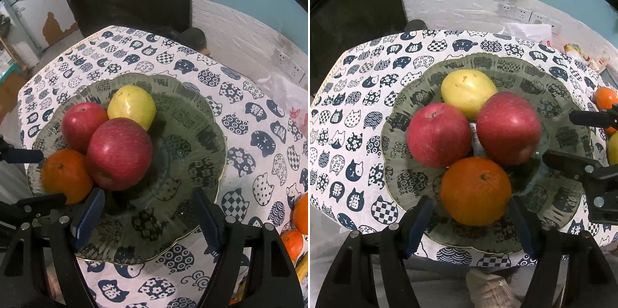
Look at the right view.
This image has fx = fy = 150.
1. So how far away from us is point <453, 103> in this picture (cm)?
16.1 cm
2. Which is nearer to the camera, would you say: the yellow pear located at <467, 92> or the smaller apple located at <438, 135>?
the smaller apple
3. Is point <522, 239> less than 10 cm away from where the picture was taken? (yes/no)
yes
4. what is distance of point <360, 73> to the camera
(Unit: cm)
23.0 cm
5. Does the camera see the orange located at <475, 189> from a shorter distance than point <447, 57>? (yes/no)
yes
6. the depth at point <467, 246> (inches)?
5.1 in
